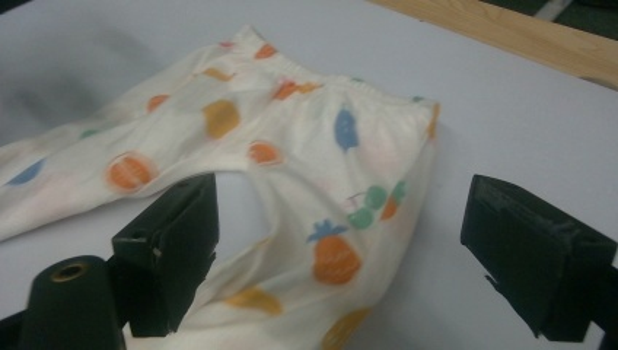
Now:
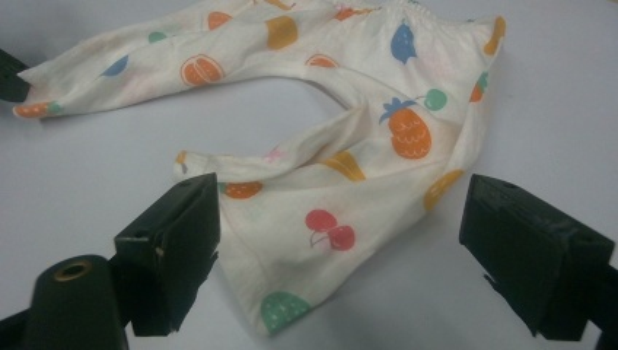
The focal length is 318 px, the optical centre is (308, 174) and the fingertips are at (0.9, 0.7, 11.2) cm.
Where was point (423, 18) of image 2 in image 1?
[366, 98]
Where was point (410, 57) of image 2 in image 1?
[350, 147]
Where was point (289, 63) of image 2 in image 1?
[229, 155]
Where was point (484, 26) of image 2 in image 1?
[427, 110]
